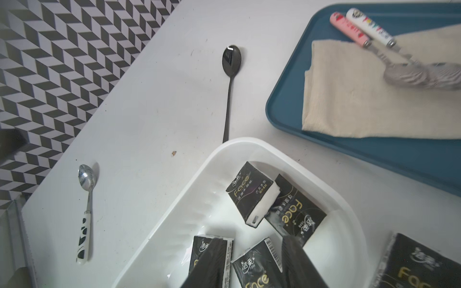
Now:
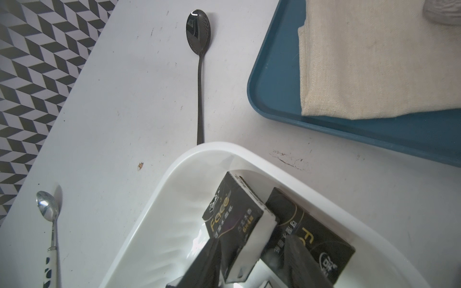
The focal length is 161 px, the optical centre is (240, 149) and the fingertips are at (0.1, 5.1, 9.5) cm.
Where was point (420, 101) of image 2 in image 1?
[375, 130]
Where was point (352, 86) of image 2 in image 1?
[336, 115]
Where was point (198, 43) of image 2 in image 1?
[231, 69]
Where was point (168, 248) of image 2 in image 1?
[198, 210]
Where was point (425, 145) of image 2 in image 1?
[376, 158]
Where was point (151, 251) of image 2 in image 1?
[190, 207]
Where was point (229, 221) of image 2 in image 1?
[249, 188]
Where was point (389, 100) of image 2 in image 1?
[357, 127]
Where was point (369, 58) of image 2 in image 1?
[348, 99]
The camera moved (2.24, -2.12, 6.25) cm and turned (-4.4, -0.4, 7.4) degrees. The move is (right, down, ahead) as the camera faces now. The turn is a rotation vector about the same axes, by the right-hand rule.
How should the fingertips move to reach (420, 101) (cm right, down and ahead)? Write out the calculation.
Match in image 1: (375, 130)
Lens distortion: small
With the camera's turn undone = (375, 130) rotated by (4.4, 0.4, -7.4) degrees = (375, 99)
Parallax in x = 375 - 420 = -45 px
Pixels from centre = 375 - 240 = 135 px
Depth = (focal length * move right - pixels from centre * move ahead) / parallax = (161 * 2.24 - 135 * 6.25) / (-45) = (360.64 - 843.75) / (-45) = -483.11 / (-45) = 10.7 cm
Right of the camera ~ 12.0 cm
Down from the camera ~ -3.0 cm
From the fingertips = (right, down, depth) - fingertips = (12.0, -3.0, 10.7) - (0.1, 5.1, 9.5) = (11.9, -8.1, 1.2) cm
Is that point where the fingertips would close? no
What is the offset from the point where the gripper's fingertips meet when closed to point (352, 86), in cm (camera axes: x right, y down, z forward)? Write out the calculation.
Match in image 1: (336, 115)
Lens distortion: small
With the camera's turn undone = (336, 115) rotated by (4.4, 0.4, -7.4) degrees = (334, 89)
Parallax in x = 334 - 352 = -18 px
Pixels from centre = 334 - 240 = 94 px
Depth = (focal length * move right - pixels from centre * move ahead) / parallax = (161 * 2.24 - 94 * 6.25) / (-18) = (360.64 - 587.5) / (-18) = -226.86 / (-18) = 12.6 cm
Right of the camera ~ 8.8 cm
Down from the camera ~ -4.7 cm
From the fingertips = (right, down, depth) - fingertips = (8.8, -4.7, 12.6) - (0.1, 5.1, 9.5) = (8.7, -9.8, 3.1) cm
Is that point where the fingertips would close? no
